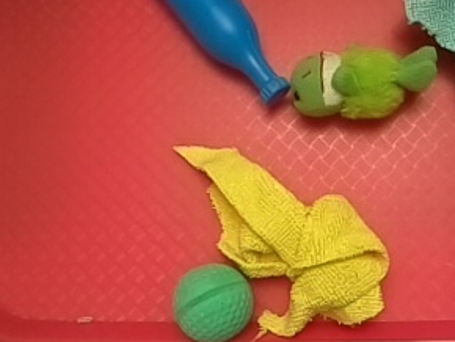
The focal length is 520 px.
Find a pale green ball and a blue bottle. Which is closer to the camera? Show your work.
Pale green ball: pixel (212, 303), depth ≈ 26.5 cm
Blue bottle: pixel (207, 10), depth ≈ 29.2 cm
Compare the depths: 26.5 < 29.2
Answer: pale green ball
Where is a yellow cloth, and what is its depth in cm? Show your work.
Location: (295, 243)
Edge pixels: (226, 257), (344, 198)
Span in the image = √((344 − 226)² + (257 − 198)²) = 132 px
Physical span ≈ 7.0 cm
Depth = focal length × physical span ÷ span in the image = 520 × 7.0 ÷ 132 = 27.6 cm
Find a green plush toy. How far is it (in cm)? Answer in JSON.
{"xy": [356, 83], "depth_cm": 27.7}
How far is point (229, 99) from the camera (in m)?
0.309
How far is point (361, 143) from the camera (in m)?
0.303
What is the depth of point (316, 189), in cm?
30.1
